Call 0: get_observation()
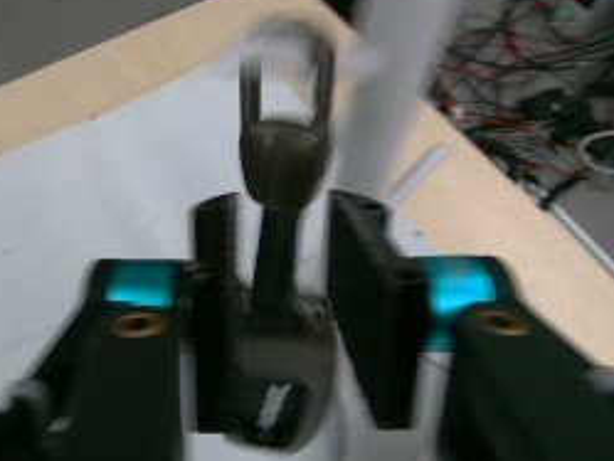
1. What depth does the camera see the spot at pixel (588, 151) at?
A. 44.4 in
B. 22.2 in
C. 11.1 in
A
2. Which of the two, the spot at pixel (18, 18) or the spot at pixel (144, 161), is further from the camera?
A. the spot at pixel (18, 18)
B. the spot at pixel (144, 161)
A
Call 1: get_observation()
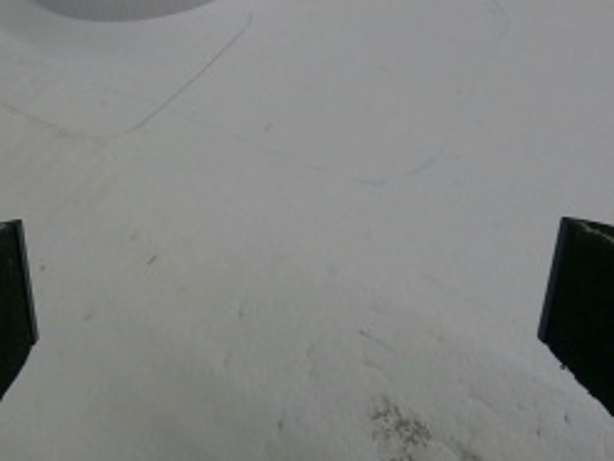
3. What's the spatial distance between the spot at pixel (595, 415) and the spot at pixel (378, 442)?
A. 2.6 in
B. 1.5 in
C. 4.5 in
A
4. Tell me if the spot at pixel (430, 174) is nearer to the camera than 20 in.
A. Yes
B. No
A
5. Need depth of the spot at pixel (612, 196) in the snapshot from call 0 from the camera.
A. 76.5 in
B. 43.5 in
B
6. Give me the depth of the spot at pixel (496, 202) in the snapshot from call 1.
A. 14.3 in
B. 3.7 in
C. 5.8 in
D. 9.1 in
D
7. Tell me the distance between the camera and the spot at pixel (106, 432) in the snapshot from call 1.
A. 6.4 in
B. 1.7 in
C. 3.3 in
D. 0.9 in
A
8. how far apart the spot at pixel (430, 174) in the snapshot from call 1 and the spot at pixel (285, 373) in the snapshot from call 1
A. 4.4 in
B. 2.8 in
A
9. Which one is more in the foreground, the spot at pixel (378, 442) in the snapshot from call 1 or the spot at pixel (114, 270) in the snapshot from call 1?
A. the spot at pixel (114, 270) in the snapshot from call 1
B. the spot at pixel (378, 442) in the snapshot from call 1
B
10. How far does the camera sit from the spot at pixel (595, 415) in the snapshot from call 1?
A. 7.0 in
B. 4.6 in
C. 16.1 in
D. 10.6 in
A
